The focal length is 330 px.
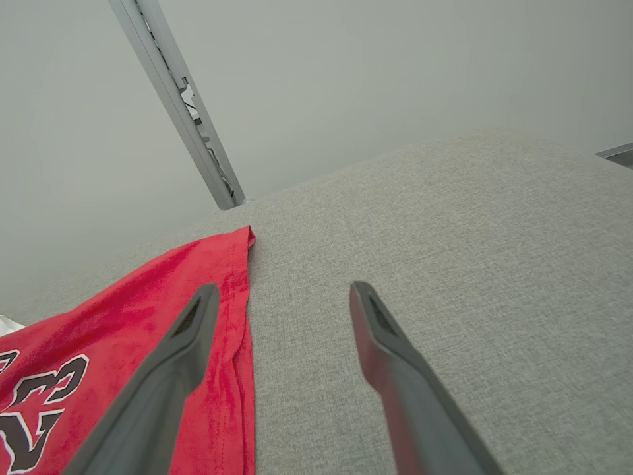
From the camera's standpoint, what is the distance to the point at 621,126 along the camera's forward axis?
0.764 metres

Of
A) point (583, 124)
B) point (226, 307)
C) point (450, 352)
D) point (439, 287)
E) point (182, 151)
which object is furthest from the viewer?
point (583, 124)

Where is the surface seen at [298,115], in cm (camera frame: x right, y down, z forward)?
(-3.8, -23.6, 65.1)

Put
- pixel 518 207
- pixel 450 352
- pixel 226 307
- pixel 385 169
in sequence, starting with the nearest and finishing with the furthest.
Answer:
pixel 450 352, pixel 226 307, pixel 518 207, pixel 385 169

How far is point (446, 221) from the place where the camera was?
0.905 ft

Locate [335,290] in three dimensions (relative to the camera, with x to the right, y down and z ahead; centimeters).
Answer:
(1.3, 3.9, 23.6)

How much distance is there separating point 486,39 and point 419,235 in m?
0.553

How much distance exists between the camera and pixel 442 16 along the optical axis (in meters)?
0.602

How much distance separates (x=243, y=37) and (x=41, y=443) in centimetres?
61.5

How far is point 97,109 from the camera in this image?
566mm

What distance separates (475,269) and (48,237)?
0.831m

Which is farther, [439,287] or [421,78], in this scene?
[421,78]

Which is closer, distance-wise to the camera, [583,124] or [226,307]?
[226,307]

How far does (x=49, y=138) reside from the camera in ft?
1.869

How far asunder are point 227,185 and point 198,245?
1.414 feet

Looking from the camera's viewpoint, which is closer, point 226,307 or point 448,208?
point 226,307

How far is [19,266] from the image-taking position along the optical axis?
0.682 meters

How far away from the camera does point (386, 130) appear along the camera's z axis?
27.42 inches

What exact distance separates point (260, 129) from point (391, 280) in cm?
51.2

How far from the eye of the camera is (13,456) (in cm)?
17.2

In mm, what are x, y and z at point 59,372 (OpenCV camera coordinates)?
(-202, 106, 224)

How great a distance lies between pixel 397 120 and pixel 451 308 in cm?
56.2

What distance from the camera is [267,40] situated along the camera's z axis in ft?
1.888
